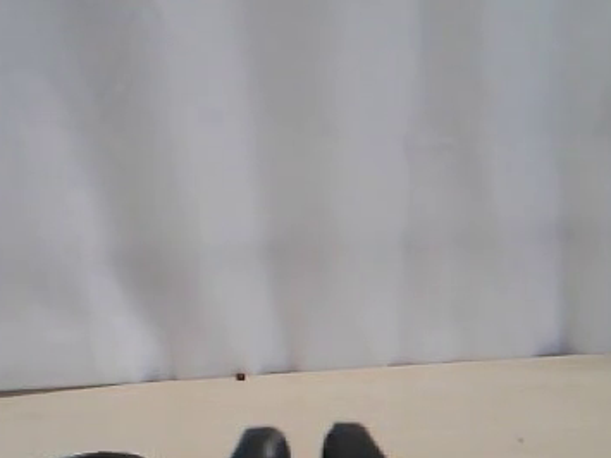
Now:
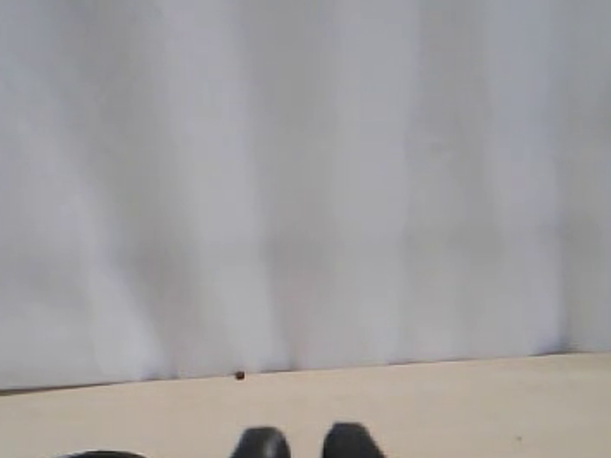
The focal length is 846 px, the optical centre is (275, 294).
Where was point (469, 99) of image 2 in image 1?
[469, 100]
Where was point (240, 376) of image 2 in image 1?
[240, 377]
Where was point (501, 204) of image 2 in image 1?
[502, 205]
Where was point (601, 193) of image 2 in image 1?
[602, 195]
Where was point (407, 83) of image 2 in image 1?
[407, 84]
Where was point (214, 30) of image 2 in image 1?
[215, 31]
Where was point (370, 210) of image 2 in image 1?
[371, 212]
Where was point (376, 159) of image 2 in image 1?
[376, 160]
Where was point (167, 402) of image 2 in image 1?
[168, 403]
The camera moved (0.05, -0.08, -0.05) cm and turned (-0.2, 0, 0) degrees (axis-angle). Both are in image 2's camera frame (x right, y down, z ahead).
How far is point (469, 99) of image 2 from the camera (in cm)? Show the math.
Match in image 1: (469, 100)
Lens distortion: small
Without the rotation = (469, 100) rotated by (0.2, 0, 0) degrees = (469, 97)
Parallax in y = 97 - 99 = -2 px, too small to triangulate
Estimated depth ~ 66.8 cm
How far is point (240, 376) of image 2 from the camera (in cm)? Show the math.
Match in image 1: (240, 377)
Lens distortion: small
Without the rotation = (240, 377) rotated by (0.2, 0, 0) degrees = (240, 374)
Parallax in y = 374 - 376 = -2 px, too small to triangulate
Estimated depth ~ 72.7 cm
